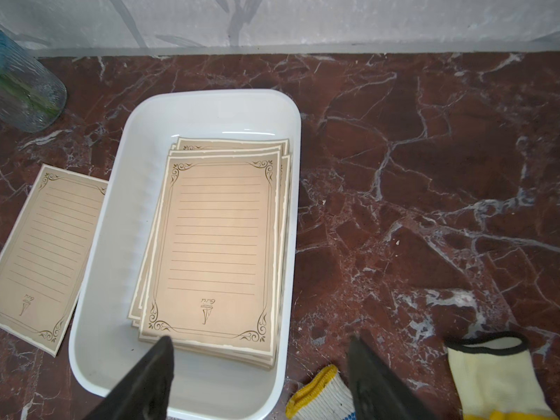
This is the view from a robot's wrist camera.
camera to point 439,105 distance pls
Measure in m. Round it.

approximately 0.36m

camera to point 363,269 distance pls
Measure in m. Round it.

approximately 0.31m

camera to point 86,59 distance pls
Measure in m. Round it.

approximately 0.46m

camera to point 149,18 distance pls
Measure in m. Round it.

approximately 0.42m

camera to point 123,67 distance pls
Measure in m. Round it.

approximately 0.45m

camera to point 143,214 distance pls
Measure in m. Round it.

approximately 0.34m

